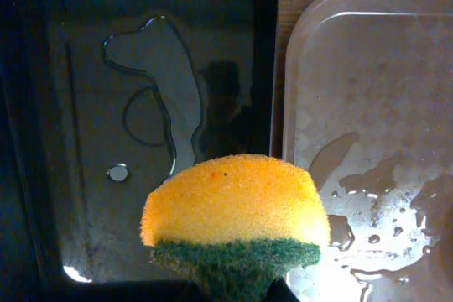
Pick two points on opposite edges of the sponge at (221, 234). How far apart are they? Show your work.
Physical size: about 4.8 cm
Edge pixels: (172, 268), (309, 176)
Apparent size = sqrt((309 - 172)^2 + (268 - 176)^2) = 165 px
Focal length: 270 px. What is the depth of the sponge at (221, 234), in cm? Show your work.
Depth = focal length * physical size / apparent size = 270 * 4.8 / 165 = 7.9 cm
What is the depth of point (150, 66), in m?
0.190
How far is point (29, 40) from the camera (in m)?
0.180
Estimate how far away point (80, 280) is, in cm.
23.1
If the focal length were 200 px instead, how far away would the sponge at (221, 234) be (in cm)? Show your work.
Depth = focal length * physical size / apparent size = 200 * 4.8 / 165 = 5.8 cm
